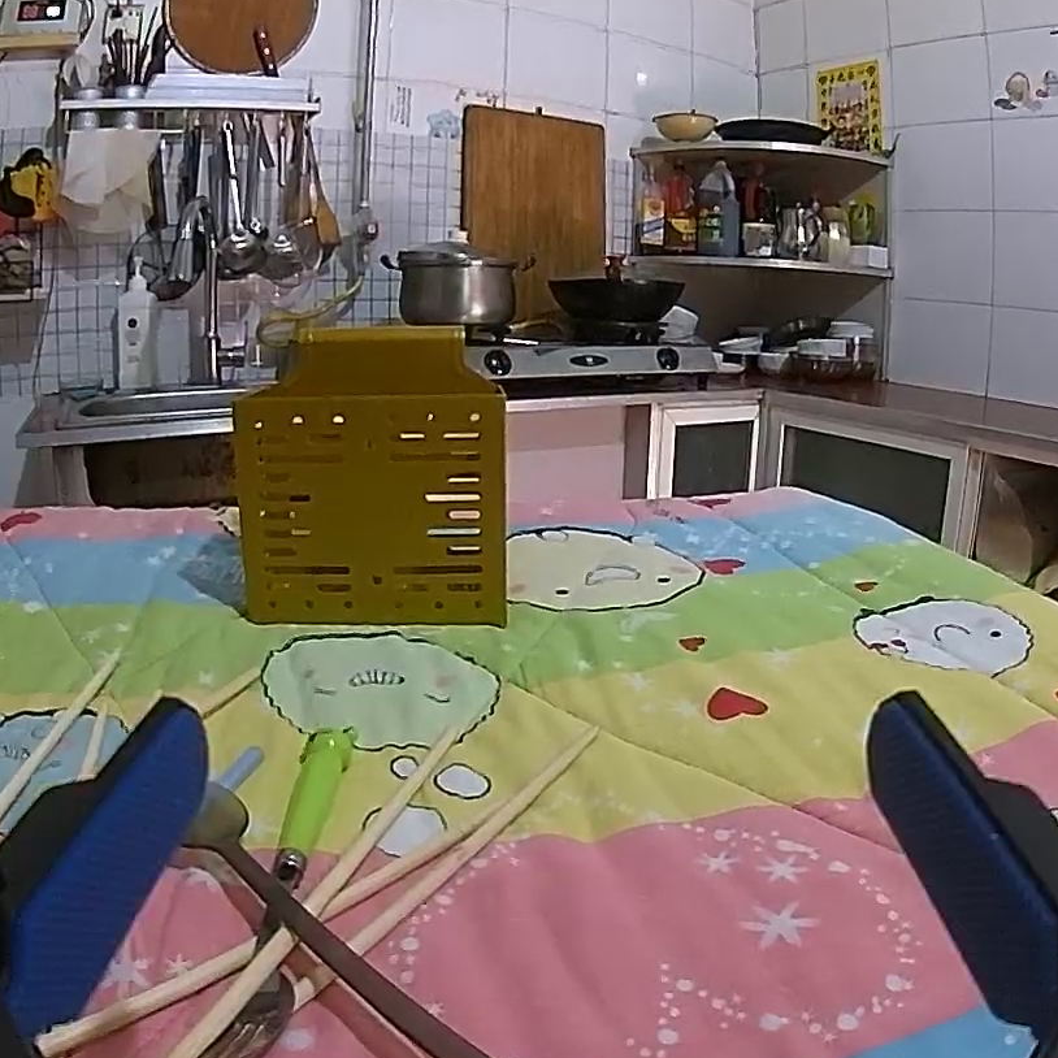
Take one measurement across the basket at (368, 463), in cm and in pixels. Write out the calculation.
Physical size: about 14.9 cm
Opposite edges: (237, 476), (504, 476)
Size in pixels = 504 - 237 = 267 px
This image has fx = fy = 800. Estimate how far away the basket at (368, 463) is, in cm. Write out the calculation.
Depth = focal length * physical size / size in pixels = 800 * 14.9 / 267 = 44.6 cm
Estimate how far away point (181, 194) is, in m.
1.54
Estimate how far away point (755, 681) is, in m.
0.35
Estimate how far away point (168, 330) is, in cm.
161.5
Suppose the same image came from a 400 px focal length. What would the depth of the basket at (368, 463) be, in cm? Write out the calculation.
Depth = focal length * physical size / size in pixels = 400 * 14.9 / 267 = 22.3 cm
